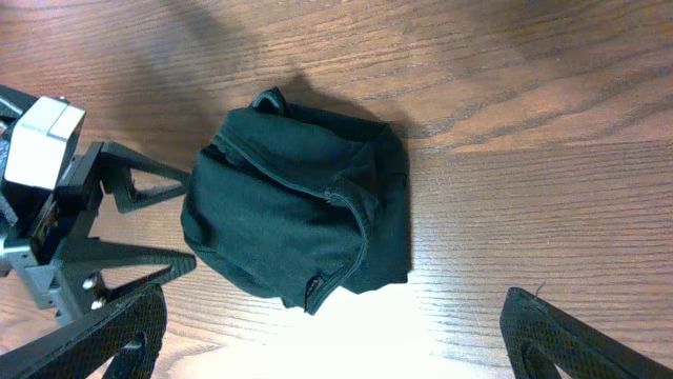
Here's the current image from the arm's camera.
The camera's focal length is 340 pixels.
Could you estimate how far the dark fabric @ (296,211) is from the camera?
0.231 m.
Does the end effector have to travel left to line up with the dark fabric?
Yep.
